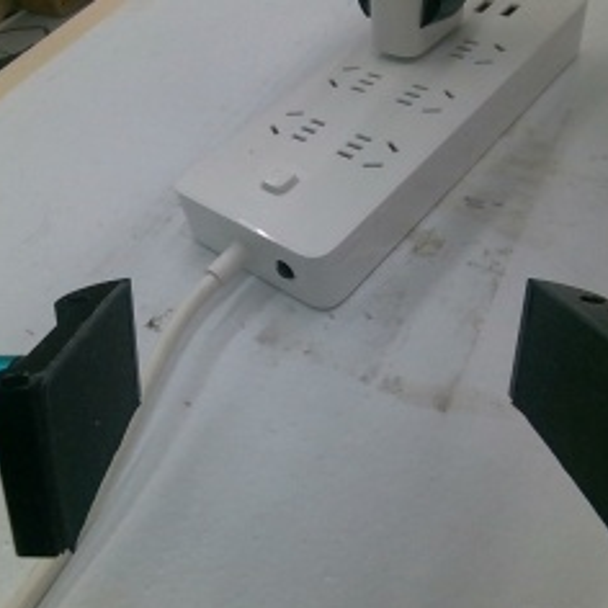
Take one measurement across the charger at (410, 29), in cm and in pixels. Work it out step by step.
Physical size ≈ 3.9 cm
Edges: (374, 29), (452, 29)
Size in pixels = 452 - 374 = 78 px
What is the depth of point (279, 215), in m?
0.213
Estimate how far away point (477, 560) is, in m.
0.148
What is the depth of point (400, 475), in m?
0.168
